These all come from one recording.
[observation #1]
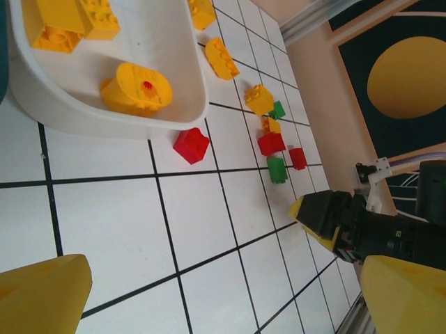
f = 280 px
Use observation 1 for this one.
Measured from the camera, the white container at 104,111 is 184 mm away.
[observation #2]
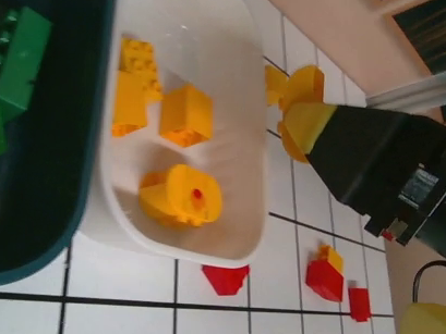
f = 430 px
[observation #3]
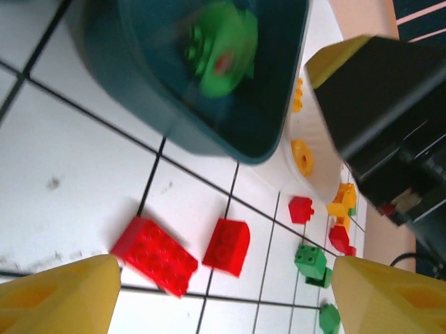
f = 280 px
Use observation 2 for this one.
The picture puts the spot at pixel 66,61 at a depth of 257 mm.
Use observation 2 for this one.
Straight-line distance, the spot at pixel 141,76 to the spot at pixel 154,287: 160 mm.
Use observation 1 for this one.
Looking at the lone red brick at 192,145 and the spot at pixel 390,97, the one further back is the spot at pixel 390,97.
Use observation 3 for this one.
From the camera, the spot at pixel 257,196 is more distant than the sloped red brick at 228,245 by 79 mm.
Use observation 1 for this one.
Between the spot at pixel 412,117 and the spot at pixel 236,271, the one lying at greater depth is the spot at pixel 412,117.
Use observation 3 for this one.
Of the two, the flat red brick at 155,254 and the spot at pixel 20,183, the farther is the flat red brick at 155,254.
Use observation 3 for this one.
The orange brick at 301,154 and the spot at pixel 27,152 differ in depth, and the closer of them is the spot at pixel 27,152.
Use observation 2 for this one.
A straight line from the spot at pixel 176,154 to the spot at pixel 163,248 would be 134 mm long.
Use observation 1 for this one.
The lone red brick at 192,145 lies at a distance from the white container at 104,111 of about 134 mm.
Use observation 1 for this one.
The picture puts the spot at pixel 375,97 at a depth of 644 mm.
